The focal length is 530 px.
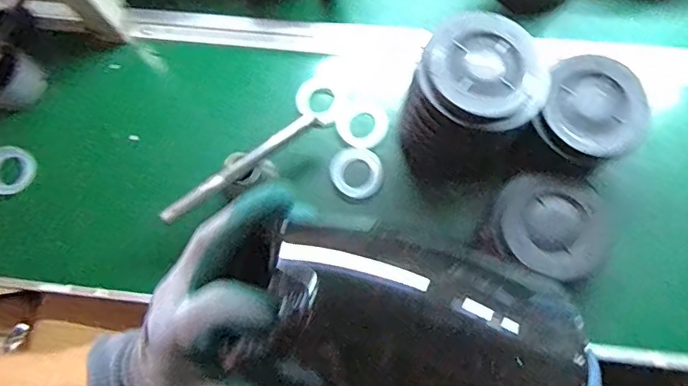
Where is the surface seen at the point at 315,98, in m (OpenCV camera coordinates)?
(-0.035, -0.119, 0.656)

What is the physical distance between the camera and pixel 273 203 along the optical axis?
288 millimetres

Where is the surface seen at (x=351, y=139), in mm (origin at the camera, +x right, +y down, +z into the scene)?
(9, -66, 646)

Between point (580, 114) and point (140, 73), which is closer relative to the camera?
point (580, 114)

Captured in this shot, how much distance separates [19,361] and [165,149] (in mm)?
434

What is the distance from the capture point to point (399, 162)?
62.6 centimetres

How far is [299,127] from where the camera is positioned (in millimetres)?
601

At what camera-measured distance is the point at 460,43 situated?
49.5 centimetres

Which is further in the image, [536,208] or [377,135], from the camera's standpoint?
[377,135]

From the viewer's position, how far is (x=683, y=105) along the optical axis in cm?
59.3

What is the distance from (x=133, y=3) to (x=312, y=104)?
268mm

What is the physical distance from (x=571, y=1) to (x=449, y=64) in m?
0.29

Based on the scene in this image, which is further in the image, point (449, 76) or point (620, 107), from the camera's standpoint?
point (620, 107)

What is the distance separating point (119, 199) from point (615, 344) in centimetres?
68.7

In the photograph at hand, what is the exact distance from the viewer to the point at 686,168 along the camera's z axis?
0.60 meters

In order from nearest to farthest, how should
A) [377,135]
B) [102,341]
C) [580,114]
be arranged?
1. [102,341]
2. [580,114]
3. [377,135]

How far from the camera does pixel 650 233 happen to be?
0.62m

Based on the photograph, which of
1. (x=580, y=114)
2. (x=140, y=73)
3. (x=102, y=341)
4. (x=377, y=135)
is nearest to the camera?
(x=102, y=341)

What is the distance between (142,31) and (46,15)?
0.389ft

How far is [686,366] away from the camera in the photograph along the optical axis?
0.58m

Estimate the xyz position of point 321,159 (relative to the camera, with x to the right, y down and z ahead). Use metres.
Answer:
(-0.027, -0.041, 0.642)

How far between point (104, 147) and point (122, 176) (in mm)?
51

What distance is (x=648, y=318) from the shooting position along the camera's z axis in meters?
0.61
